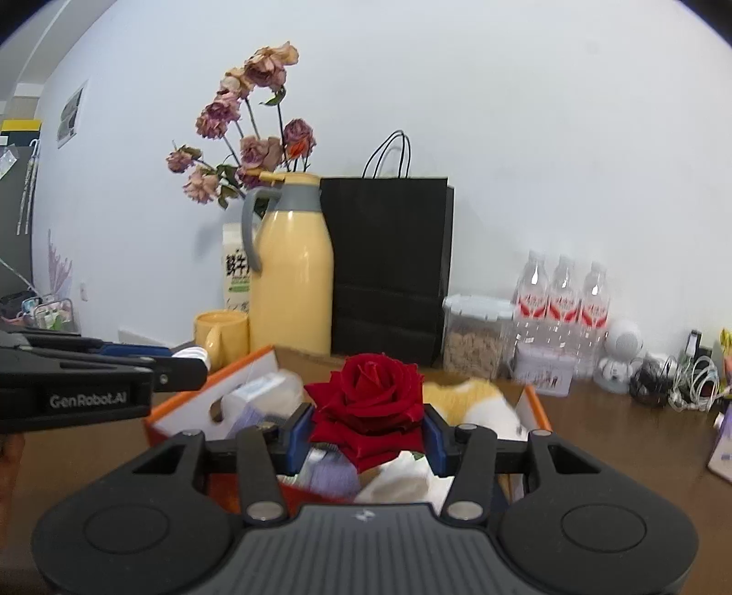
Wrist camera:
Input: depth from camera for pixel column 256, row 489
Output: About 6.3 centimeters.
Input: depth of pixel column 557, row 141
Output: About 50.1 centimeters.
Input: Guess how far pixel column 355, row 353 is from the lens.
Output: About 62.9 centimeters.
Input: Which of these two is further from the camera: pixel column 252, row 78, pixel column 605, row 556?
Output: Pixel column 252, row 78.
